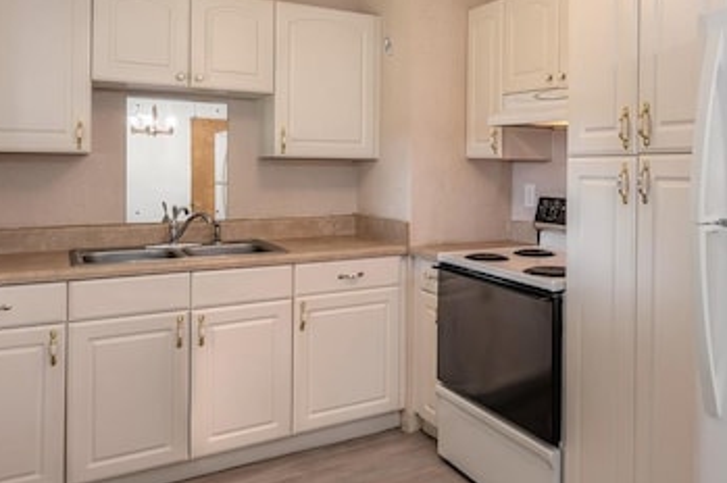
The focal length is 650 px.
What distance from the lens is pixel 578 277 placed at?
7.25 feet

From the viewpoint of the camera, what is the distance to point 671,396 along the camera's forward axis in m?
1.87

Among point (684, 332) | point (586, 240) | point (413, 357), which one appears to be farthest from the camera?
point (413, 357)

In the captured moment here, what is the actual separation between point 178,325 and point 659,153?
206 cm

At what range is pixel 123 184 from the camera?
3.40 m

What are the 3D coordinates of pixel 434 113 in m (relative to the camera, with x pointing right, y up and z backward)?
(0.38, 0.68, -3.34)

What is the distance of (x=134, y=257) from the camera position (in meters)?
3.35

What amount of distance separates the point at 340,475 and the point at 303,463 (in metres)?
0.23

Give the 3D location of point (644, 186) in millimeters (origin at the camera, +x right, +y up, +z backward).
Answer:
(866, 167, -1894)

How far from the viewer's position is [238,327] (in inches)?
119

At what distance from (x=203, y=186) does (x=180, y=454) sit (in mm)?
1317

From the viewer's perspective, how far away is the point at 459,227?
3.47m

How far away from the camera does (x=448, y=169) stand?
3416 millimetres

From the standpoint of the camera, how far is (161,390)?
2.93m

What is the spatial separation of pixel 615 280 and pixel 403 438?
1.68 meters

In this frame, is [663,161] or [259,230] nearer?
[663,161]

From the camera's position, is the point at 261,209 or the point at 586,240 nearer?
the point at 586,240

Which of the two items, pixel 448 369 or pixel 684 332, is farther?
pixel 448 369

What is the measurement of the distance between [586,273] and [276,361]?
1548 millimetres

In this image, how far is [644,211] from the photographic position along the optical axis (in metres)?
1.91

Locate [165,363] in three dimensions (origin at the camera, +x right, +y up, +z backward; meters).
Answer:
(-0.80, -0.49, -2.92)

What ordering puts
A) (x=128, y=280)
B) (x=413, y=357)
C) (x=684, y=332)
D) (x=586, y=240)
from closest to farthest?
(x=684, y=332) → (x=586, y=240) → (x=128, y=280) → (x=413, y=357)

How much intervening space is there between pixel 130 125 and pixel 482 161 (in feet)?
5.97
